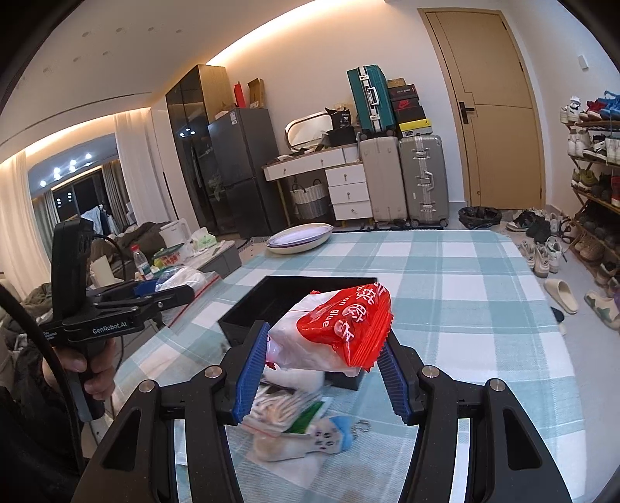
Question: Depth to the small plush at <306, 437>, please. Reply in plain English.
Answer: 6.6 inches.

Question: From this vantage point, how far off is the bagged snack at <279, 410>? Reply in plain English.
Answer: Approximately 6.5 inches.

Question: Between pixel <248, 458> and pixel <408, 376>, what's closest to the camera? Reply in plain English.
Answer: Should be pixel <408, 376>.

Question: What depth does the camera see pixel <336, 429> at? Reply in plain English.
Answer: 6.7 inches.

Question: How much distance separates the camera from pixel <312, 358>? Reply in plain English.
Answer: Somewhere near 4.2 inches.

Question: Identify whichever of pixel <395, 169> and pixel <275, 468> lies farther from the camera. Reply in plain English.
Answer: That's pixel <395, 169>.

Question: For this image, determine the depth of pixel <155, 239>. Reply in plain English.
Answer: I'd say 61.8 inches.

